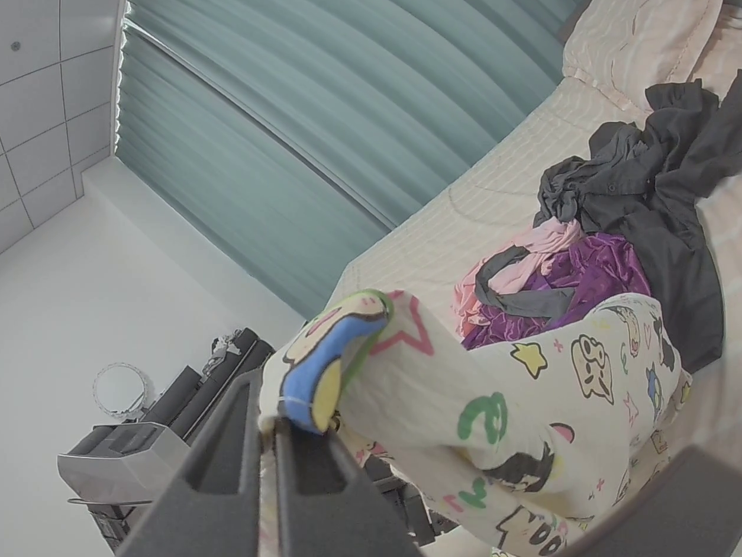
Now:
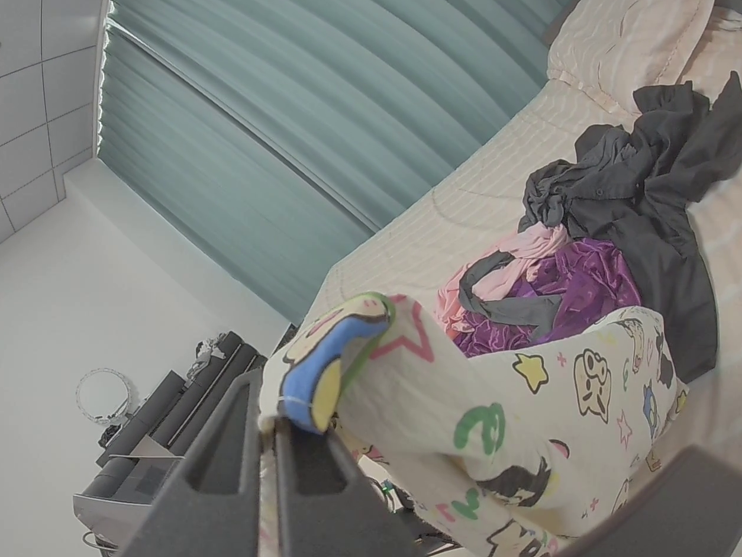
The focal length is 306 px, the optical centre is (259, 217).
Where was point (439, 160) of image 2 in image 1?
[455, 158]
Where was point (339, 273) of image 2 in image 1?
[355, 270]
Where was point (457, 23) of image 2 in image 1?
[473, 21]
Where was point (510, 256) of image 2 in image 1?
[525, 251]
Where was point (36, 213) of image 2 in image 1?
[54, 211]
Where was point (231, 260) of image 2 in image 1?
[247, 257]
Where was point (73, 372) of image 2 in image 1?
[90, 366]
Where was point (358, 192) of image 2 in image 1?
[375, 189]
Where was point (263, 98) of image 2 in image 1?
[280, 96]
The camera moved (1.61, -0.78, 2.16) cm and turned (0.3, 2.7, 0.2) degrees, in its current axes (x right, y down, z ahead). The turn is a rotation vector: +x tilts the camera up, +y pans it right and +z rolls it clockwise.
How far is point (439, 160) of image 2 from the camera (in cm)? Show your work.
Same point in image 1: (455, 158)
Lens distortion: too large to triangulate
Depth ≈ 149.6 cm
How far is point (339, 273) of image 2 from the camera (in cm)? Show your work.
Same point in image 1: (355, 270)
Lens distortion: small
Without the rotation = (355, 270) rotated by (-0.3, -2.7, -0.2) degrees = (340, 271)
Shift in y = 271 - 273 = -2 px, too small to triangulate
Depth ≈ 166.9 cm
